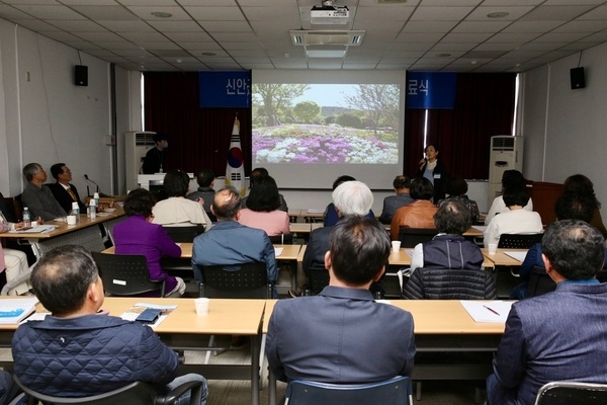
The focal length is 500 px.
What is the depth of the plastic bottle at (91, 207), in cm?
586.7
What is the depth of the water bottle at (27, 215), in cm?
505.9
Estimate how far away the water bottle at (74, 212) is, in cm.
555.5
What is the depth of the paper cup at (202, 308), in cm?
236.9
